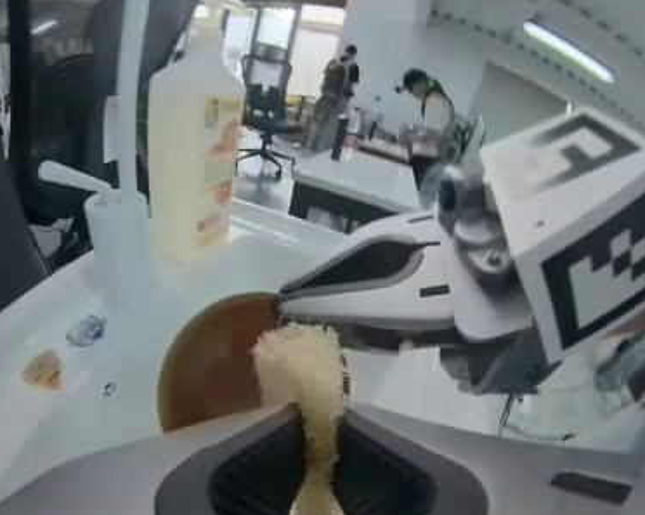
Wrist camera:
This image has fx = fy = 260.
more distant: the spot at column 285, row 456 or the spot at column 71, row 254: The spot at column 71, row 254.
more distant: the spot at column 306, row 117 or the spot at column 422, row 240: The spot at column 306, row 117.
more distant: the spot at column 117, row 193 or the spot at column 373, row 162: The spot at column 373, row 162.
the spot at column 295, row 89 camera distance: 4240 millimeters.
